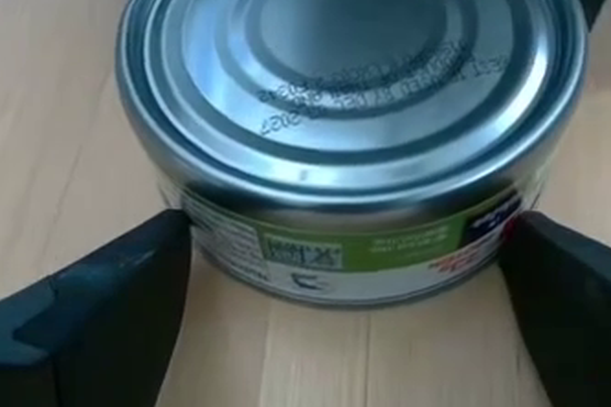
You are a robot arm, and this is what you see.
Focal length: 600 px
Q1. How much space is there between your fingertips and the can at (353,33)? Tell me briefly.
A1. The straight-line distance between the gripper tips and the can at (353,33) is 3.8 cm.

